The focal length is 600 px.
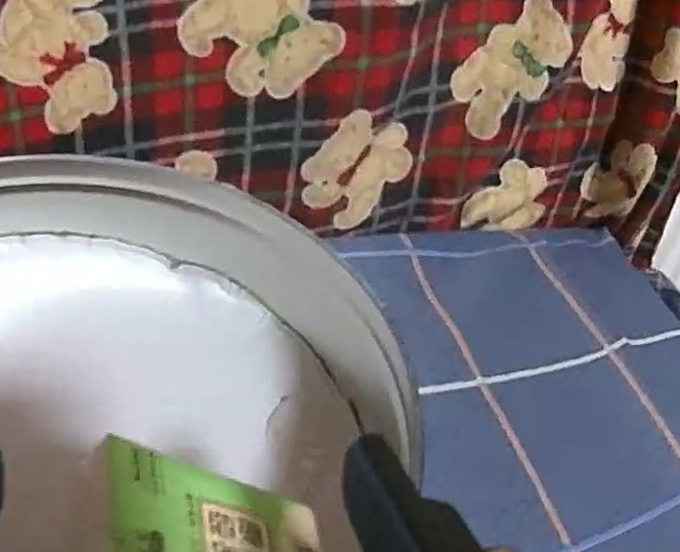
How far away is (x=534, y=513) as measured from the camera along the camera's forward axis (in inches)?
8.92

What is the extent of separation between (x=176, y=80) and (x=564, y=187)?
0.272 meters

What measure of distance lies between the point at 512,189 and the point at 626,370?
13.6cm

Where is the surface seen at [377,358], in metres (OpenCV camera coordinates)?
(0.013, 0.026, 0.193)

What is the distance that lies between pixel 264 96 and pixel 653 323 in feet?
0.883

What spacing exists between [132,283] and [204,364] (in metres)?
0.057

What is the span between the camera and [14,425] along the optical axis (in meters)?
0.198

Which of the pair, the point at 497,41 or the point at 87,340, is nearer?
the point at 87,340

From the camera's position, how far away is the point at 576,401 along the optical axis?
0.925ft

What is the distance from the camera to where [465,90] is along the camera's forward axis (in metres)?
0.322

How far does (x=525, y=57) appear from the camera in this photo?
31.8cm

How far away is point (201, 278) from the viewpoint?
275mm

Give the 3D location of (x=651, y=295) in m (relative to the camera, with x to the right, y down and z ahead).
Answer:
(0.214, 0.011, 0.367)

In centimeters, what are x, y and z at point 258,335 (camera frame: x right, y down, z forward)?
(-3.5, 2.6, 25.7)

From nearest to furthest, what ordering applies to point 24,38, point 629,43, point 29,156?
point 24,38 → point 29,156 → point 629,43

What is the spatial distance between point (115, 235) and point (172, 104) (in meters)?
0.070

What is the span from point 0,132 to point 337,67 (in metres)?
0.165

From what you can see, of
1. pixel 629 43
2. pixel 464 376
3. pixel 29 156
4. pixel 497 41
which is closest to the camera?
pixel 29 156

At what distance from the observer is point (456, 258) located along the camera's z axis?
0.357 metres

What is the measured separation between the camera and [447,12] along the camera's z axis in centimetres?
28.8

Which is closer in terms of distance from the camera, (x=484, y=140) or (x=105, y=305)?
(x=105, y=305)

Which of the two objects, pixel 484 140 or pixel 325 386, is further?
pixel 484 140

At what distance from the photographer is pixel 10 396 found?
0.207 m
